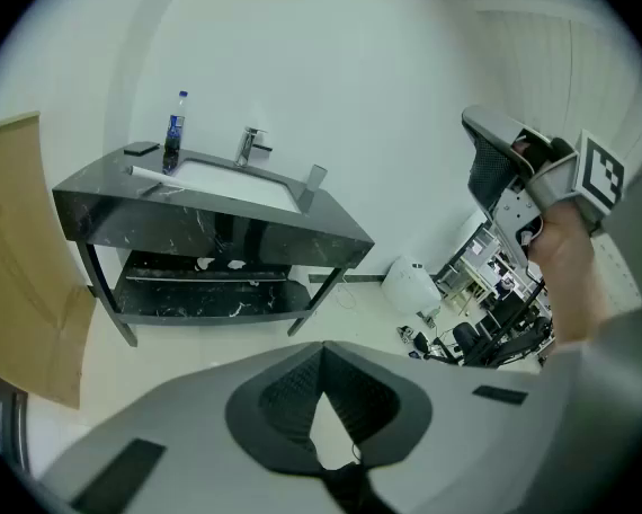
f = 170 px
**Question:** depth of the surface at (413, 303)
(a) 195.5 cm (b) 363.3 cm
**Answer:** a

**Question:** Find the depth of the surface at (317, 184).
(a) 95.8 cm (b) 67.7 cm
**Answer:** a

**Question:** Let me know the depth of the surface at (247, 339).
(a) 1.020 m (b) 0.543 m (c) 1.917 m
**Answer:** a

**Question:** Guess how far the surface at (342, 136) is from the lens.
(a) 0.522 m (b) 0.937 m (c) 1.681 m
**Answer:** b

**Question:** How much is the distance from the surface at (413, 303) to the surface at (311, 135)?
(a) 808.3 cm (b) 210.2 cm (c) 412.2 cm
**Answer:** b

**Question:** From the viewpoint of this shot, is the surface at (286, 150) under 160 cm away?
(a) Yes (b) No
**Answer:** a

